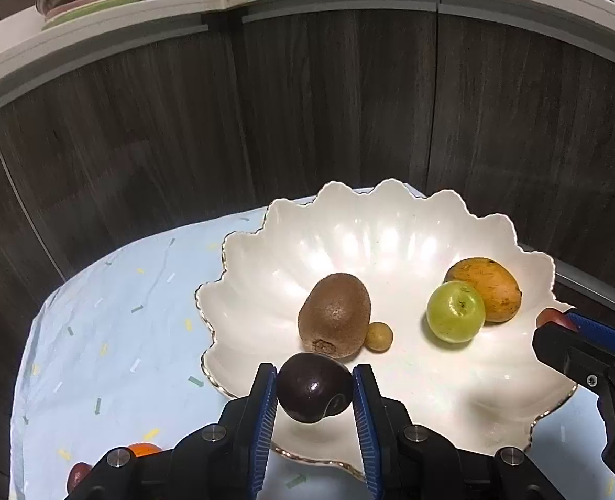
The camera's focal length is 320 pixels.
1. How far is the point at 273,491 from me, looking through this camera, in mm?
roughly 167 mm
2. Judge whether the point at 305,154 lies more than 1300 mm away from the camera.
no
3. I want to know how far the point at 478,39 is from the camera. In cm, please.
roughly 30.0 cm
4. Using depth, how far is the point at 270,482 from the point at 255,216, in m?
roughly 0.314 m
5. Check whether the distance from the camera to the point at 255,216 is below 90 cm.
yes
